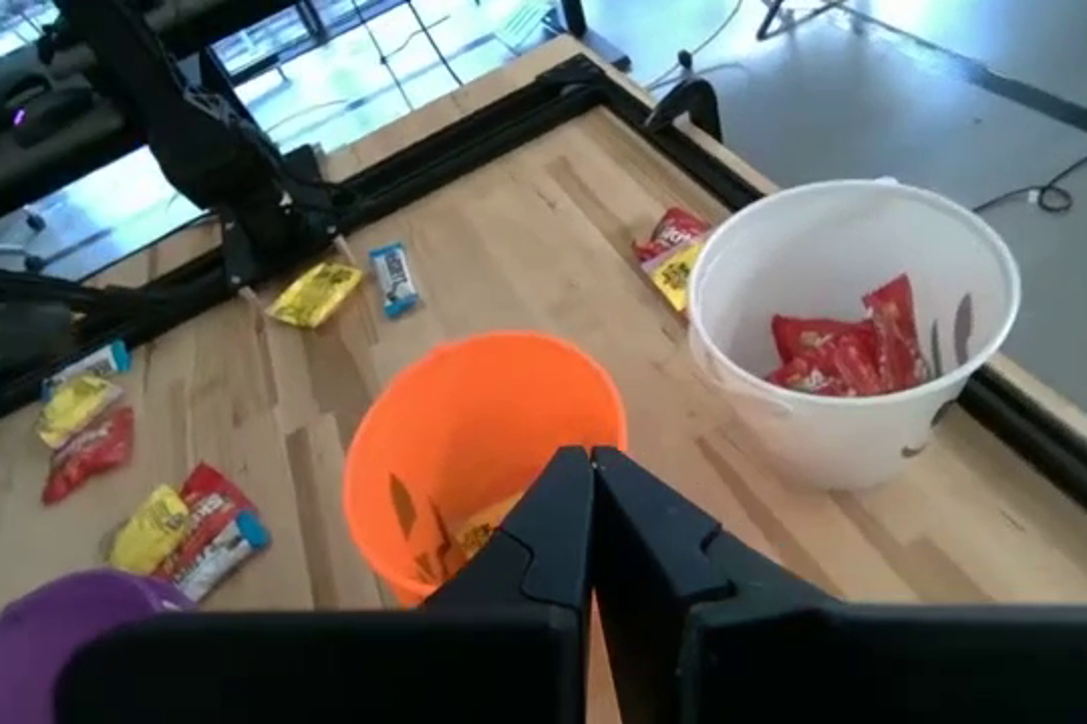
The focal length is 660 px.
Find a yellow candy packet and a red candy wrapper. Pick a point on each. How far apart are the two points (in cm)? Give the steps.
Yellow candy packet: pixel (323, 288), depth ≈ 61.8 cm
Red candy wrapper: pixel (93, 453), depth ≈ 56.3 cm
Gap across the image ≈ 23.7 cm
Depth gap = 61.8 − 56.3 = 5.5 cm
Total distance = √(gap across the image² + depth gap²) = √(23.7² + 5.5²) = 24.3 cm
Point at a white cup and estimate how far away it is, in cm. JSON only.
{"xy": [814, 244], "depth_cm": 38.1}
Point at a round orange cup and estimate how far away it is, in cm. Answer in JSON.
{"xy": [506, 395], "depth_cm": 38.5}
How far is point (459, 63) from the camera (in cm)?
275.3
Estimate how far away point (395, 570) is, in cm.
31.3
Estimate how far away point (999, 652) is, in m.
0.035
